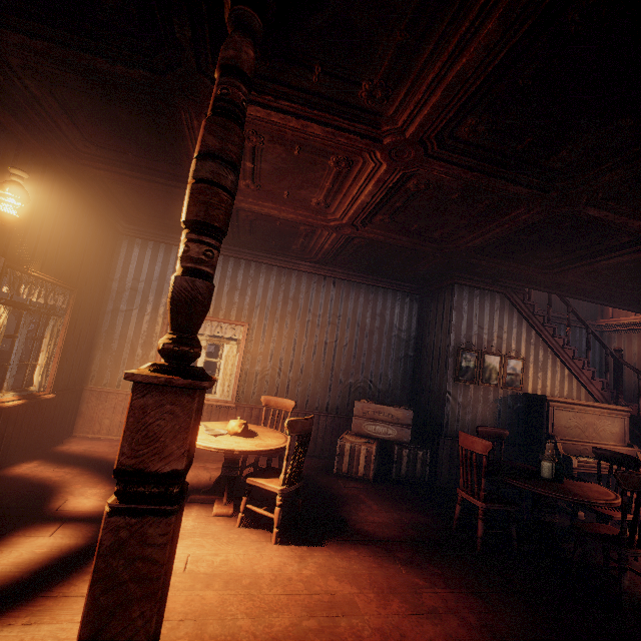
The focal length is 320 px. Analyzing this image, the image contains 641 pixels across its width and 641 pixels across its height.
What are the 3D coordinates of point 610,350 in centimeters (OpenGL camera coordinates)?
(624, -64, -690)

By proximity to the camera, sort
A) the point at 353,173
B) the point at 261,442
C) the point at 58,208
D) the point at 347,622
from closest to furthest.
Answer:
1. the point at 347,622
2. the point at 353,173
3. the point at 261,442
4. the point at 58,208

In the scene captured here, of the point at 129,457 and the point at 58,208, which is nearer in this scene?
the point at 129,457

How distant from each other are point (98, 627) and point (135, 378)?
102 cm

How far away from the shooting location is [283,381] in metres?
6.59

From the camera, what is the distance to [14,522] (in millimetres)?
2943

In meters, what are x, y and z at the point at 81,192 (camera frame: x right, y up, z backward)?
(-3.42, 1.83, -4.59)

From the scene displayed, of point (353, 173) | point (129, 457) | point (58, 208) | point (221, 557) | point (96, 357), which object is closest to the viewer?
point (129, 457)

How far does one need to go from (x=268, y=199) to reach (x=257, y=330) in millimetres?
2909

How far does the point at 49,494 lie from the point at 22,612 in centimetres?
186

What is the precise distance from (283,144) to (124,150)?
199 centimetres

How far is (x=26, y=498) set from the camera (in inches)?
133

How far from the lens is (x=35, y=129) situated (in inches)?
139

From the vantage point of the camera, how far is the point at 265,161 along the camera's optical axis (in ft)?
11.8

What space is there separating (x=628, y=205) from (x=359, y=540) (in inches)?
183

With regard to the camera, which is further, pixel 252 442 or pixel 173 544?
pixel 252 442

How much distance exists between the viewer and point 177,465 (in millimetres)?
1457

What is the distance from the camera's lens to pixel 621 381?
6.85 metres

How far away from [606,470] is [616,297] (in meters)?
3.31

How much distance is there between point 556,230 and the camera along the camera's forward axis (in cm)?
417

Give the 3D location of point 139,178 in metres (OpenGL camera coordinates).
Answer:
(-2.45, 1.92, -4.35)

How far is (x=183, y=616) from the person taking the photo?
2.17m
